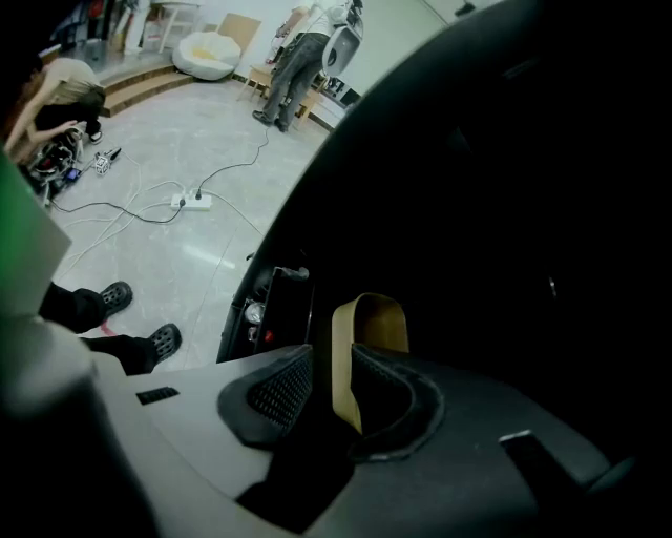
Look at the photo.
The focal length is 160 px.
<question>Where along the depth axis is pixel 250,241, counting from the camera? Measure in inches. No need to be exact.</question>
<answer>33 inches</answer>
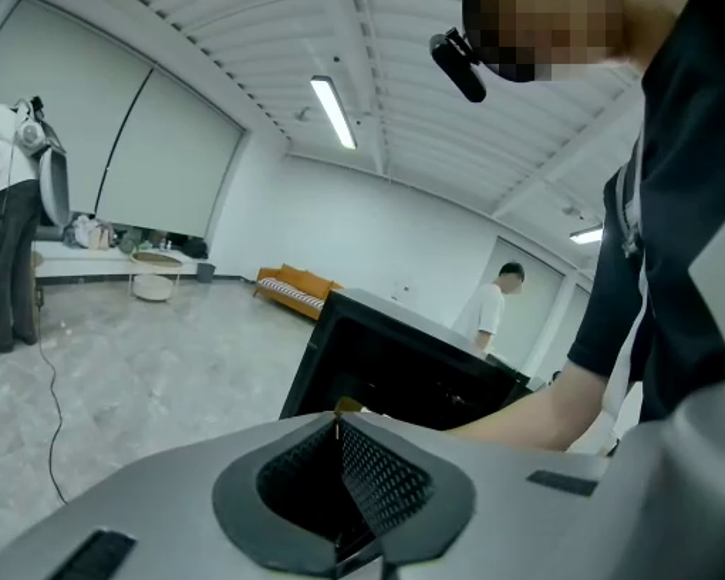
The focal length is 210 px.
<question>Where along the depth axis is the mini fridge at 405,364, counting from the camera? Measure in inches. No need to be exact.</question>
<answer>17 inches</answer>
